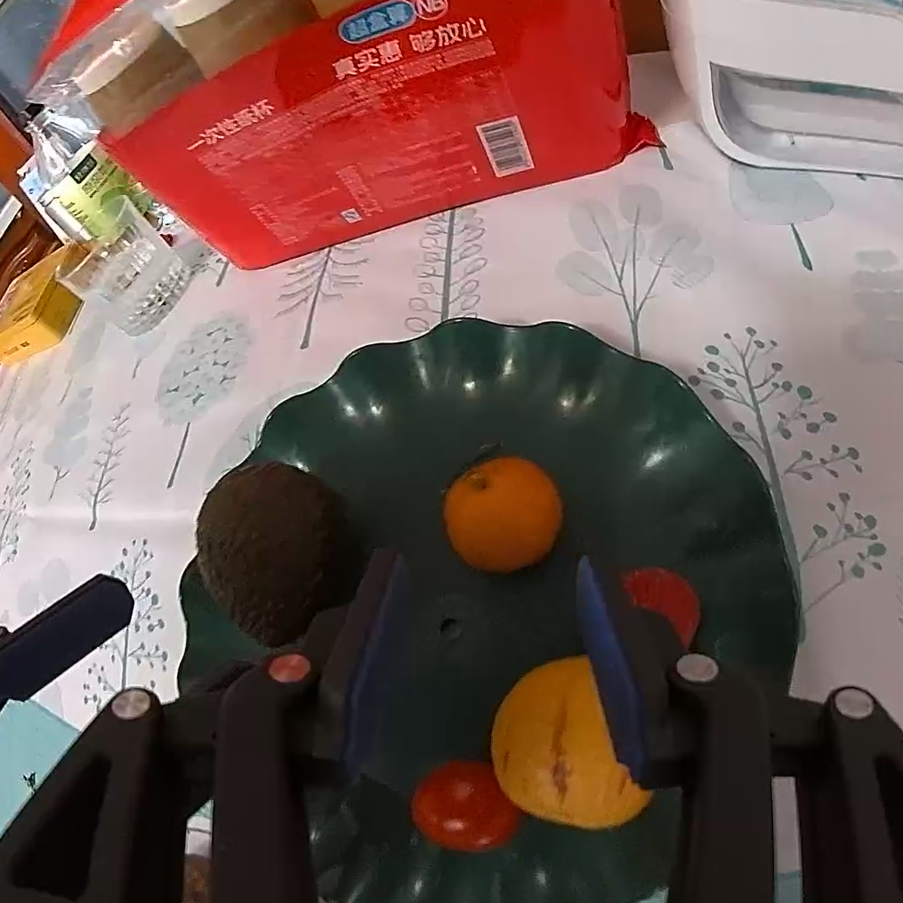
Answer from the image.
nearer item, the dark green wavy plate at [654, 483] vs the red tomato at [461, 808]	the red tomato
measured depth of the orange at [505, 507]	17cm
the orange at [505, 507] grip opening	4cm
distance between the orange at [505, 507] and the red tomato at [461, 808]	10cm
